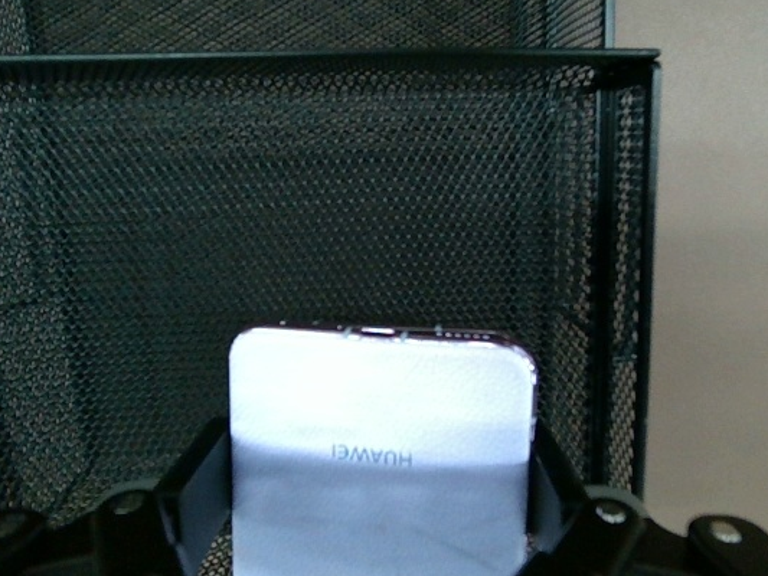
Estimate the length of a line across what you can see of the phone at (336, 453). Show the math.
True size ≈ 7.4 cm
Opposite edges: (232, 453), (529, 453)
Size in the image = 529 - 232 = 297 px
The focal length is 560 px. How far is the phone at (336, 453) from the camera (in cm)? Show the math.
Distance = focal length · true size / size in the image = 560 · 7.4 / 297 = 14.0 cm
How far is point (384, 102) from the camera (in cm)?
28.6
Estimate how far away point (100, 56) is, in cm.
12.9
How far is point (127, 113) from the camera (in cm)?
27.8
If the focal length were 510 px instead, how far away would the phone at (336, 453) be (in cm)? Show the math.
Distance = focal length · true size / size in the image = 510 · 7.4 / 297 = 12.7 cm
